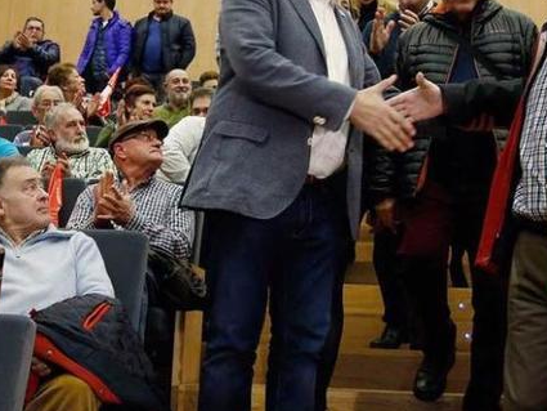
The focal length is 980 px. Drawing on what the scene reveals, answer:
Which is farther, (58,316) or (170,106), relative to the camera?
(170,106)

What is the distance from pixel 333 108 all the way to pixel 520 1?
773cm

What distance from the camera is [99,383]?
78.4 inches

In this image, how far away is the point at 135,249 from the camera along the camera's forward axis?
7.84ft

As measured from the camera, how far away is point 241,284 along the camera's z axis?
6.30 feet

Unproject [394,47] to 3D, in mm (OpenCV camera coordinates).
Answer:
(376, -492, 3013)

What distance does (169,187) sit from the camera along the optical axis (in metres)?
3.06

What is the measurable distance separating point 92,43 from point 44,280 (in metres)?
5.17

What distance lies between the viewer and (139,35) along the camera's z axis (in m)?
6.98

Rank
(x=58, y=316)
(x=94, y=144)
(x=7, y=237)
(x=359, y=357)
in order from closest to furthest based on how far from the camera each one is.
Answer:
(x=58, y=316)
(x=7, y=237)
(x=359, y=357)
(x=94, y=144)

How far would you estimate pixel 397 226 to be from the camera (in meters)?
2.53

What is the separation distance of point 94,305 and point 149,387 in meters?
0.20

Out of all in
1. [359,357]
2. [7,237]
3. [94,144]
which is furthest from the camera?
[94,144]

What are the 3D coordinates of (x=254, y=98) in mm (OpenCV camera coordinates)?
(-38, -214, 1960)

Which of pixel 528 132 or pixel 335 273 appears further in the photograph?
pixel 335 273

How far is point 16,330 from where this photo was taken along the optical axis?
67.3 inches

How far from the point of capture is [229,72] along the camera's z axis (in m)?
2.04

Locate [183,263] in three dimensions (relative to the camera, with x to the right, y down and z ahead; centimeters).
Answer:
(-25, 16, 274)

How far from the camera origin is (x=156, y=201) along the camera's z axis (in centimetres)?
299

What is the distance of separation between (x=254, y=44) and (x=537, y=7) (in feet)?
25.3

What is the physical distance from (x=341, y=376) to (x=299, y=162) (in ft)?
3.53

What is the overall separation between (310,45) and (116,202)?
98 centimetres
